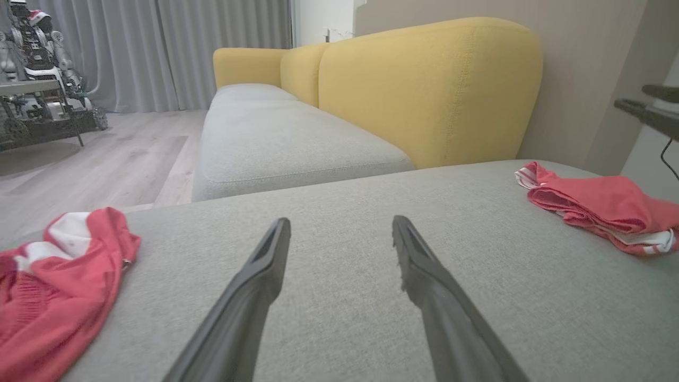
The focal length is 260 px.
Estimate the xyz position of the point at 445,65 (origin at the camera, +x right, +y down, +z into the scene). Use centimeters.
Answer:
(25.2, -27.5, 60.4)

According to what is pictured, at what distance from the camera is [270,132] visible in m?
0.745

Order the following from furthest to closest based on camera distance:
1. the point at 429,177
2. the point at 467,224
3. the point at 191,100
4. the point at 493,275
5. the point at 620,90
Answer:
the point at 191,100, the point at 620,90, the point at 429,177, the point at 467,224, the point at 493,275

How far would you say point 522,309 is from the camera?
0.210 meters

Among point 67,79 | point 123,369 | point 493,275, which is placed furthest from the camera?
point 67,79

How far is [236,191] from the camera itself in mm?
536

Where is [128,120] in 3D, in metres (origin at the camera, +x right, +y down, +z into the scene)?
(-2.047, -0.614, 2.491)

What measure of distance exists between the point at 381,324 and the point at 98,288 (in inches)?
9.01

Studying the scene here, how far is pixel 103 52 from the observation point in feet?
8.480

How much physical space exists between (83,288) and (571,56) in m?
0.926

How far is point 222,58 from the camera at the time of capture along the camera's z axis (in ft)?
7.607

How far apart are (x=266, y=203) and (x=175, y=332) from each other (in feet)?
0.643

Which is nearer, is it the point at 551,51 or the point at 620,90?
the point at 620,90

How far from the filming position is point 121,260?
23.8 centimetres

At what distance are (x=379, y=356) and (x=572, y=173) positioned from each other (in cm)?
56.2

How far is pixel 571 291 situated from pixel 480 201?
16.1 cm

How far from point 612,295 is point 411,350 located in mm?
204

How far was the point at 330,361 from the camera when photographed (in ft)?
0.562

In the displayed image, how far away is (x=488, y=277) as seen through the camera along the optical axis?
240 mm

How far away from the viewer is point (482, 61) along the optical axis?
56.9 cm

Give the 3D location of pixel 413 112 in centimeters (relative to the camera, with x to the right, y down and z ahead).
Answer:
(20.7, -19.2, 71.3)

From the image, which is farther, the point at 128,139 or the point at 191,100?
the point at 191,100

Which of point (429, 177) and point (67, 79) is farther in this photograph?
point (67, 79)
